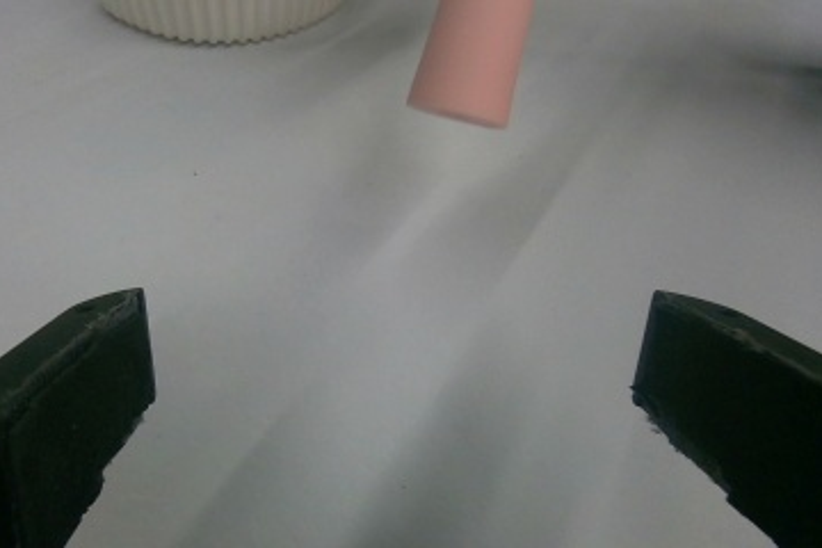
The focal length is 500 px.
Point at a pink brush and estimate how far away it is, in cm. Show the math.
Pixel: (464, 78)
Opposite edges: (424, 45), (518, 65)
Size in the image = √((518 - 424)² + (65 - 45)²) = 96 px
Actual size ≈ 2.8 cm
Distance from the camera = focal length × actual size / size in the image = 500 × 2.8 / 96 = 14.6 cm
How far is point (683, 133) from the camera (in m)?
0.246
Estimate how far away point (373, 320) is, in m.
0.159
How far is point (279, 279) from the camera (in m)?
0.164
